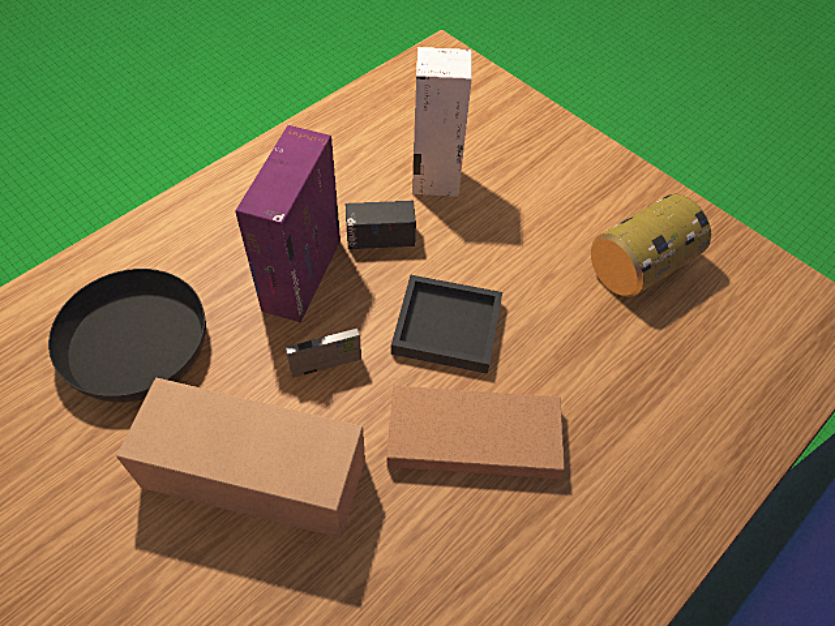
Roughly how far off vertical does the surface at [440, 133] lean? 0°.
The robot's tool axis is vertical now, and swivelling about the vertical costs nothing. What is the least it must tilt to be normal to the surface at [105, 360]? 0°.
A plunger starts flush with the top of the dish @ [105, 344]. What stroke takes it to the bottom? 3 cm.
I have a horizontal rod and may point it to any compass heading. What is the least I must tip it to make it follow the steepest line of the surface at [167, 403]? 0°.
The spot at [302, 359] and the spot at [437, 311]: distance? 15 cm.
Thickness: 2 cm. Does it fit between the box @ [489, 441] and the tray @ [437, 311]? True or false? True.
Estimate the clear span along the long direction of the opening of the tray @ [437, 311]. 9 cm.
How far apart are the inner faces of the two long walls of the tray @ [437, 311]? 8 cm.
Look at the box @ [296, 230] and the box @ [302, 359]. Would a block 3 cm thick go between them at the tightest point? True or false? True.
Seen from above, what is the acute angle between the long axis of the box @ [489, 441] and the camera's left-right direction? 4°.
